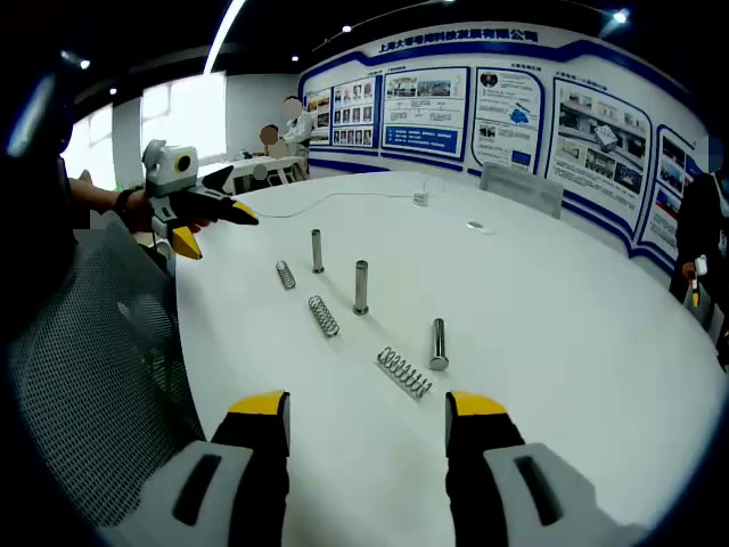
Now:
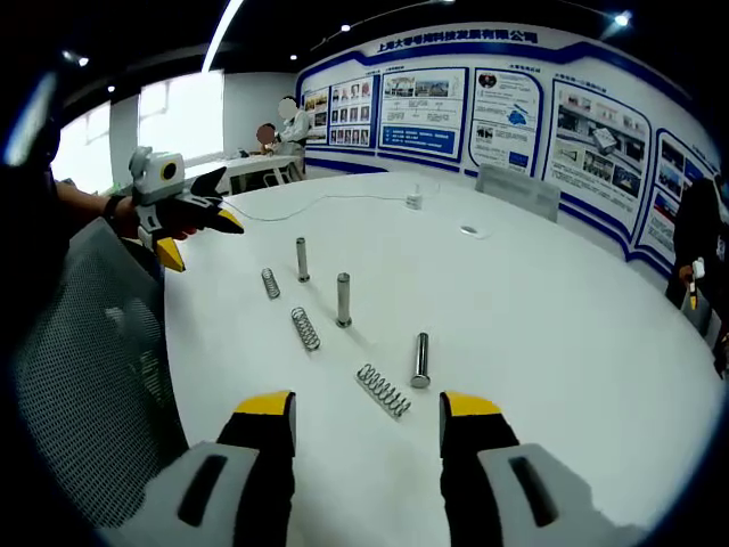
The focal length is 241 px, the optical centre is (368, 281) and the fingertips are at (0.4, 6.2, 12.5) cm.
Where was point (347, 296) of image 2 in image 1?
[365, 284]
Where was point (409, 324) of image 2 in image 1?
[424, 311]
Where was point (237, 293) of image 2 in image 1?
[250, 285]
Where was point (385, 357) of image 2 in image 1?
[403, 342]
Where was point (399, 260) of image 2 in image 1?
[410, 253]
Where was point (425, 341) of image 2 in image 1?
[441, 326]
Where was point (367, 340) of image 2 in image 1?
[383, 326]
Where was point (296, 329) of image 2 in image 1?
[314, 317]
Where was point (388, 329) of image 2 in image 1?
[404, 316]
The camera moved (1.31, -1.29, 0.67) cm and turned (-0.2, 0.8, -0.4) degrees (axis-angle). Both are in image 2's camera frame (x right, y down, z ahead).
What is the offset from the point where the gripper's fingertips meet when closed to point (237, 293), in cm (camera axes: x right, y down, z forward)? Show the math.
Match in image 1: (250, 285)
Lens distortion: too large to triangulate
Estimated depth: about 27.8 cm
Right of the camera: about -16.9 cm
Down from the camera: about 1.6 cm
From the fingertips = (right, down, depth) - fingertips = (-16.9, 1.6, 27.8) - (0.4, 6.2, 12.5) = (-17.3, -4.6, 15.3) cm
Between the fingers? no
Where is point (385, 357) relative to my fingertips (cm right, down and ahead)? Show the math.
Match in image 1: (403, 342)
Lens distortion: small
Without the rotation = (403, 342) rotated by (0.2, -0.8, 0.4) degrees = (399, 341)
Disparity in y = 341 - 357 = -16 px
Pixels from centre = 341 - 281 = 60 px
Depth = (focal length * move down - pixels from centre * move ahead) / disparity = (241 * (-1.29) - 60 * 0.67) / (-16) = (-310.89 - 40.2) / (-16) = -351.09 / (-16) = 21.9 cm
Right of the camera: about 1.6 cm
Down from the camera: about 7.2 cm
From the fingertips = (right, down, depth) - fingertips = (1.6, 7.2, 21.9) - (0.4, 6.2, 12.5) = (1.2, 1.0, 9.4) cm
Between the fingers? no
